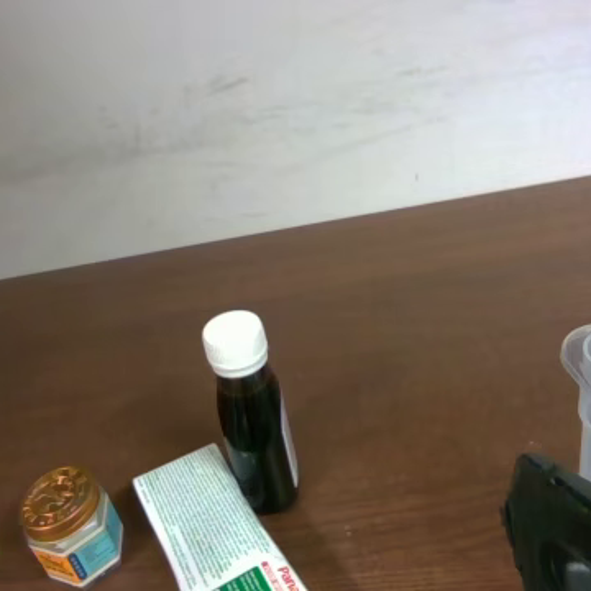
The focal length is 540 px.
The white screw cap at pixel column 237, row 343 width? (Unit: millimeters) Just about 30 millimeters.
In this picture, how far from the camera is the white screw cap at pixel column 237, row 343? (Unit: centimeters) Somewhere near 24.9 centimeters.
